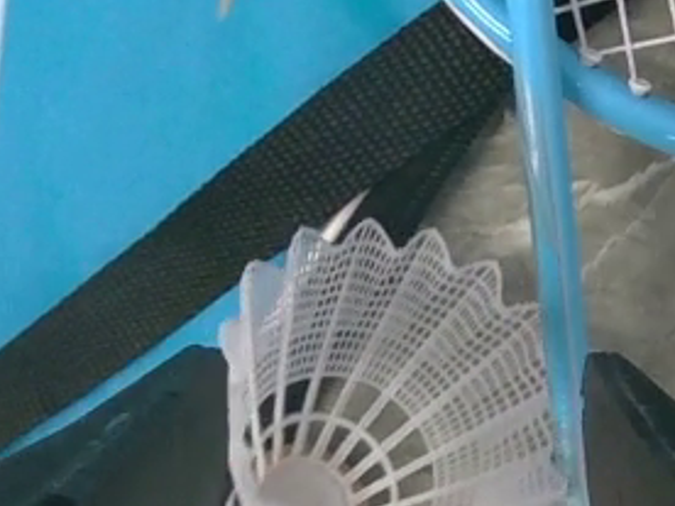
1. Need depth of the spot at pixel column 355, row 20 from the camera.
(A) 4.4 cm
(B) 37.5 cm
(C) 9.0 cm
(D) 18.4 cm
D
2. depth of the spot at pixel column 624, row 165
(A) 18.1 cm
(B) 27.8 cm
A
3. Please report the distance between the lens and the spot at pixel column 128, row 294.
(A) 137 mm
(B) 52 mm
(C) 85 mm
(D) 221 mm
D
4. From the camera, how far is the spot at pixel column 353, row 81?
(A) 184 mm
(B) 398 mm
A
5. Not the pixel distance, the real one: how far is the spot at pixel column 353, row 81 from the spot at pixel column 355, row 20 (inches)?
0.4 in
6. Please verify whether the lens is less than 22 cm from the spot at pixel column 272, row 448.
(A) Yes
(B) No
A
